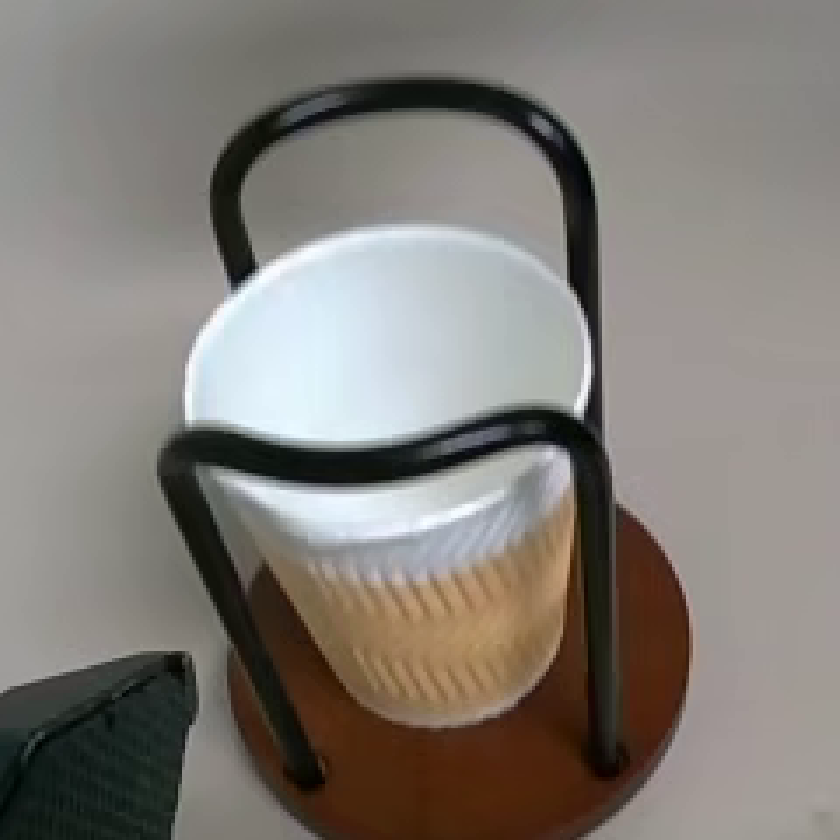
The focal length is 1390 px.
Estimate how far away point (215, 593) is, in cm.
24.7
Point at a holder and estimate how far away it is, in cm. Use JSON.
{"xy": [491, 796], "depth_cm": 30.3}
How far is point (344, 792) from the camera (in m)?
0.306
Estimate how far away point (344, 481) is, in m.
0.203
